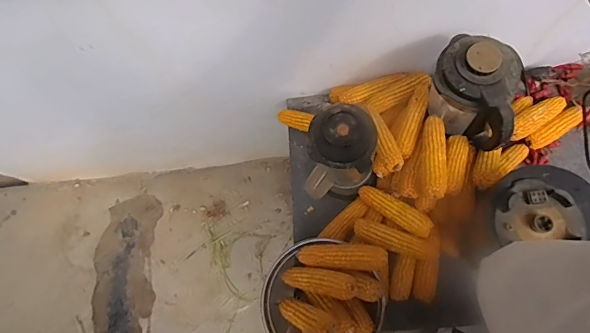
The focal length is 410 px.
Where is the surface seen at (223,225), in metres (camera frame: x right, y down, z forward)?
(-0.246, 0.202, 1.503)

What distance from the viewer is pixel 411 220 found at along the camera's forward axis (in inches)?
32.43

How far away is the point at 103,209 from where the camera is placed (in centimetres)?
162.0

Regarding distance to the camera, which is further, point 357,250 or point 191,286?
point 191,286

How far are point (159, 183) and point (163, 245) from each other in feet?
0.749

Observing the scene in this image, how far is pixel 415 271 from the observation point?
0.847m

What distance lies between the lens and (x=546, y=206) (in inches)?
27.58

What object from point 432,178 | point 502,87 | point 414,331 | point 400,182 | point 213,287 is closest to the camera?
point 502,87

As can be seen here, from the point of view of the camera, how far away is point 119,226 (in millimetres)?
1579

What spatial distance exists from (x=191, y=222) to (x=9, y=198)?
746mm

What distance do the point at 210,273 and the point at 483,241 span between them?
3.124 ft

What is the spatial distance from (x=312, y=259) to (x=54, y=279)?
1.156 m

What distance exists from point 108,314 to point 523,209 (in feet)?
4.359

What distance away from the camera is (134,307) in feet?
4.807

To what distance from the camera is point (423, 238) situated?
33.00 inches

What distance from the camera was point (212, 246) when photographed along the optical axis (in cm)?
149.0

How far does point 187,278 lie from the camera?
1468 mm

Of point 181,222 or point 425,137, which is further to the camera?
point 181,222

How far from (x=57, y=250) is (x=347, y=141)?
4.310 ft

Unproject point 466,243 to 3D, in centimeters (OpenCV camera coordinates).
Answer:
(34.3, 15.2, 81.6)

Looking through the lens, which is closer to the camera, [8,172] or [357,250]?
[357,250]

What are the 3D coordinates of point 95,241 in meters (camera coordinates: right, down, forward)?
(-0.719, 0.268, 1.590)

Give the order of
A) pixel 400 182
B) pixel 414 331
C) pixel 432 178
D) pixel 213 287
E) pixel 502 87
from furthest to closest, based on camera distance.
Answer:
pixel 213 287, pixel 414 331, pixel 400 182, pixel 432 178, pixel 502 87
